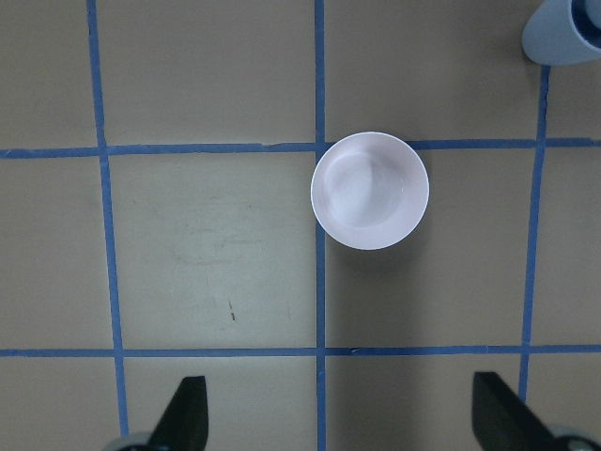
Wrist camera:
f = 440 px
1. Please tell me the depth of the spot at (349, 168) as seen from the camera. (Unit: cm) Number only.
47.8
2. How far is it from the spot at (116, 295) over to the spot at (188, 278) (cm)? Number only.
8.7
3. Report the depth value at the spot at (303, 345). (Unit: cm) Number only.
51.5
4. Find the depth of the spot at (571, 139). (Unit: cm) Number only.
47.5
